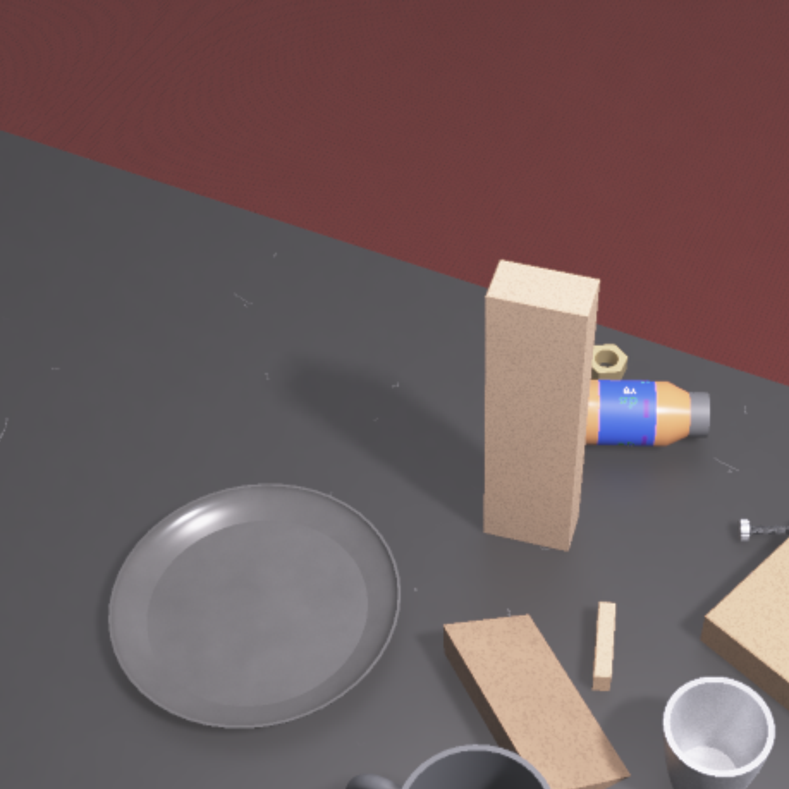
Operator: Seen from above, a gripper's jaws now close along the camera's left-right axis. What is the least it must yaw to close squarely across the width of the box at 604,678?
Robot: 11°
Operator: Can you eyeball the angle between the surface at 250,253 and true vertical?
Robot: 90°
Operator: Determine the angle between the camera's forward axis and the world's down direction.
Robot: 41°
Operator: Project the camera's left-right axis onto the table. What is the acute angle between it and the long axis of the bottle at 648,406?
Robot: 4°
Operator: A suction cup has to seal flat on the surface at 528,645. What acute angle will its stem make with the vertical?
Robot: 28°
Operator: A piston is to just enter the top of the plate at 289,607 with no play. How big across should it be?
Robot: 170 millimeters
